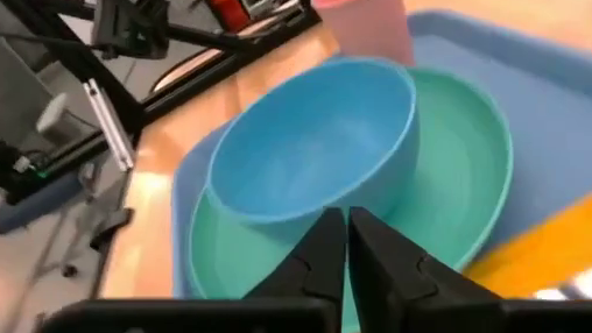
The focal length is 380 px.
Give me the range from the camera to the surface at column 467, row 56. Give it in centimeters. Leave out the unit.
35.4
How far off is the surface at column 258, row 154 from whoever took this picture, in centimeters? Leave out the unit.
29.9
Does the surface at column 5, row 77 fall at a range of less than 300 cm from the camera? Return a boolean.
True
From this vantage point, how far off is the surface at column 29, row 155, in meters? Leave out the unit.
0.674
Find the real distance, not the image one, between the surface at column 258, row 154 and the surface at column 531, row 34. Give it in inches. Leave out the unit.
10.6
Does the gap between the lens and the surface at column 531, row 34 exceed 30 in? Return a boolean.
False
